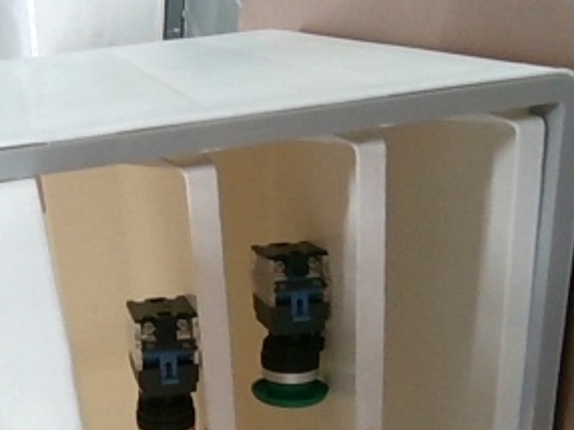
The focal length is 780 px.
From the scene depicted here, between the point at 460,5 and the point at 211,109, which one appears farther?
the point at 460,5

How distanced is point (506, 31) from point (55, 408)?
314 millimetres

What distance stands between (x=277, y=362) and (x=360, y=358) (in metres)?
0.061

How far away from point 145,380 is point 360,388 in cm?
9.9

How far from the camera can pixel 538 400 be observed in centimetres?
36.2

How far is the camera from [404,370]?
43.2cm

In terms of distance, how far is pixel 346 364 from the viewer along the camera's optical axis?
0.355m

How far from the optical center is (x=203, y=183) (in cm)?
29.1

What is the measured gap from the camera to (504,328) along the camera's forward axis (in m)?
0.357

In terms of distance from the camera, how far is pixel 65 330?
5.93 inches

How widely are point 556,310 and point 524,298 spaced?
0.014 m

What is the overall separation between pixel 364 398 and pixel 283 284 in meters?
0.066

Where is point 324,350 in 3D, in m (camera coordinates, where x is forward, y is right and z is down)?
(0.401, 0.018, 0.069)

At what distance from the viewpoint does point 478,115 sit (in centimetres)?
33.5

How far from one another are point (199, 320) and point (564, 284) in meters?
0.155

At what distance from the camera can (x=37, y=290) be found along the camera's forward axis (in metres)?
0.169

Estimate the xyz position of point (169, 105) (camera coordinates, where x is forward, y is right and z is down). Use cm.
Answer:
(30.8, -4.7, -4.3)

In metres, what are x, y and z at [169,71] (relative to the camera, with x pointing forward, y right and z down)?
(0.412, -0.062, -0.076)

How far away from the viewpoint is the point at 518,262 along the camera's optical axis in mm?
346
